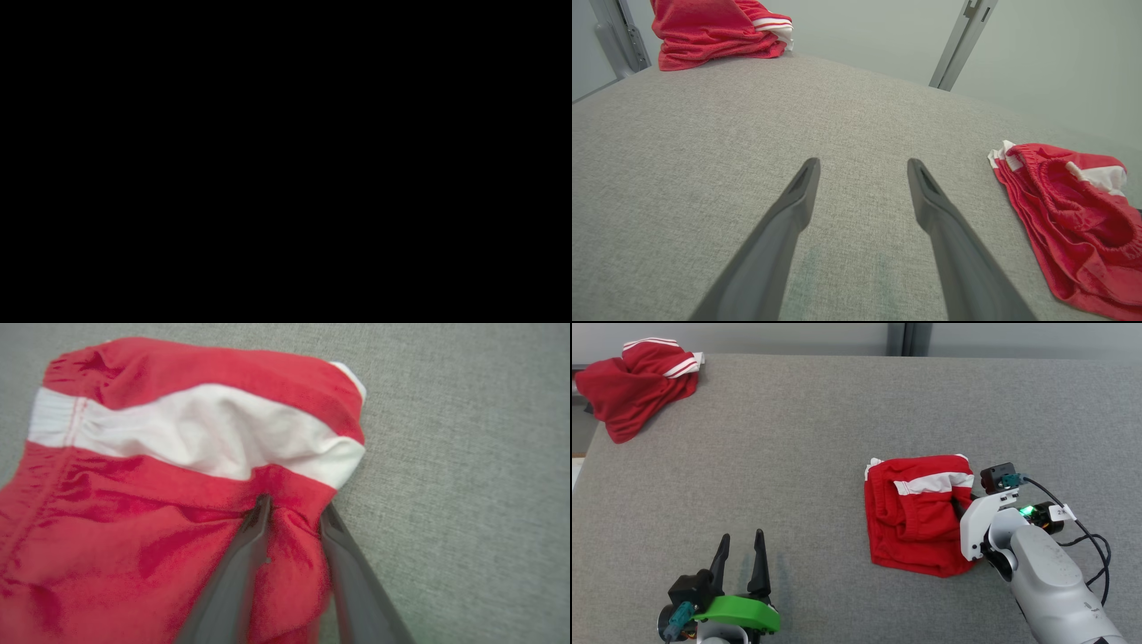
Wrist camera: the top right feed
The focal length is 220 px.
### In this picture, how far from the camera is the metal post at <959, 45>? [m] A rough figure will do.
0.62

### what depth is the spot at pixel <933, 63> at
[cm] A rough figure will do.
65

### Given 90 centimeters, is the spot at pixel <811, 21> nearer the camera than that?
Yes.

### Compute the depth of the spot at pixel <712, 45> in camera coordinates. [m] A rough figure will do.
0.29

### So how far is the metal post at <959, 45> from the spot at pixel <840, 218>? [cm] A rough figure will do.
66

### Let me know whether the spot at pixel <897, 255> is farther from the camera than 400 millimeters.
No.

